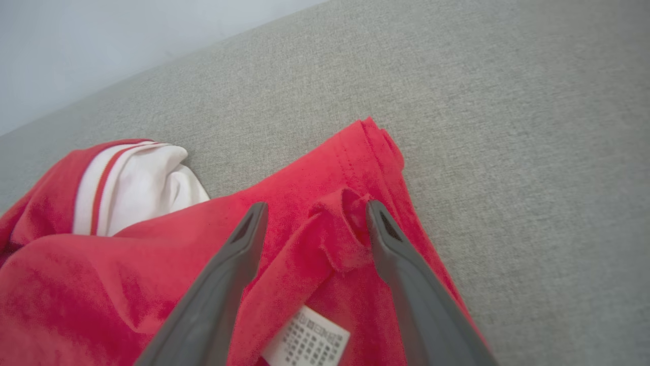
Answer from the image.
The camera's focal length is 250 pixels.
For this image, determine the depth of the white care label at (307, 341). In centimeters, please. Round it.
9
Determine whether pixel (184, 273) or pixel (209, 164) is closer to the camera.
pixel (184, 273)
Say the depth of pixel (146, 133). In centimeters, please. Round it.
21
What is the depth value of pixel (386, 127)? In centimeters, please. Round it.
16
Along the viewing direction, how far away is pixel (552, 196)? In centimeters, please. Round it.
12
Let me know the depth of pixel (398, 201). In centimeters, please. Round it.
13
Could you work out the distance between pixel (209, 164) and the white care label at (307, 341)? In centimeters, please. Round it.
14
